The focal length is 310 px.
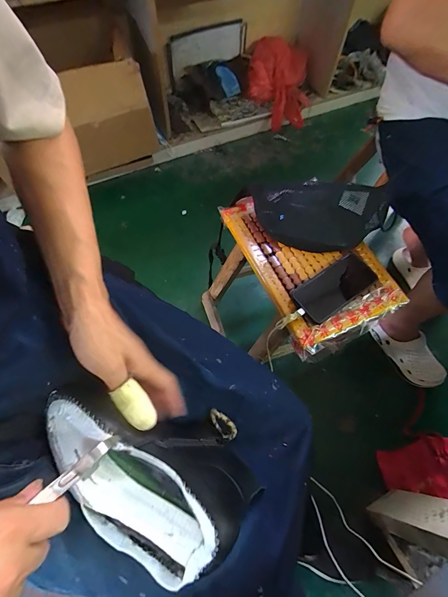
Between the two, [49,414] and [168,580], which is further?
[49,414]

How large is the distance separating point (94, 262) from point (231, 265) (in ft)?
1.798

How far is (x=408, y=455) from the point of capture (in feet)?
2.849

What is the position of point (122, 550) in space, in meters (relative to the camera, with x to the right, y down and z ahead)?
(-0.097, 0.240, 0.293)

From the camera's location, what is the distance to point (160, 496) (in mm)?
292

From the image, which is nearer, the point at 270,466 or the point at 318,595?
the point at 270,466

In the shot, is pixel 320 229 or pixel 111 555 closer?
pixel 111 555

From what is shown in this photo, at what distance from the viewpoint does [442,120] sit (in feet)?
2.118

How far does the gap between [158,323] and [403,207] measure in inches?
25.96

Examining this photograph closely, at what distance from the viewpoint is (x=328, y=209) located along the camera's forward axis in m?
0.629

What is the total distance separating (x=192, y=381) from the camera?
430mm

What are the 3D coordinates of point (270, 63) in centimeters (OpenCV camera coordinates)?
(19.6, -98.7, 129.3)

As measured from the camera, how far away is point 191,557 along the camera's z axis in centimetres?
28.2

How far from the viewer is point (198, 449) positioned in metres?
0.353

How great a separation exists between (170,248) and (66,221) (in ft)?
3.131

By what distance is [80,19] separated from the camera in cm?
104.9

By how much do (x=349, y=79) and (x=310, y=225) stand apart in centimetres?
125.3

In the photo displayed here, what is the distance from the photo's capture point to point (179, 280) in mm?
1246

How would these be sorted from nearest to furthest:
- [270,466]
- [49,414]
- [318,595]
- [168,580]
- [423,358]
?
[168,580] → [49,414] → [270,466] → [318,595] → [423,358]

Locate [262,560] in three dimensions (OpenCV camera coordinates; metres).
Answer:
(0.044, 0.297, 0.348)

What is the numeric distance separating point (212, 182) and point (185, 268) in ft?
1.293

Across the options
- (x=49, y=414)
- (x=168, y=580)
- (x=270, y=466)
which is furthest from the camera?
(x=270, y=466)

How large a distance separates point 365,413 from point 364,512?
0.840 ft
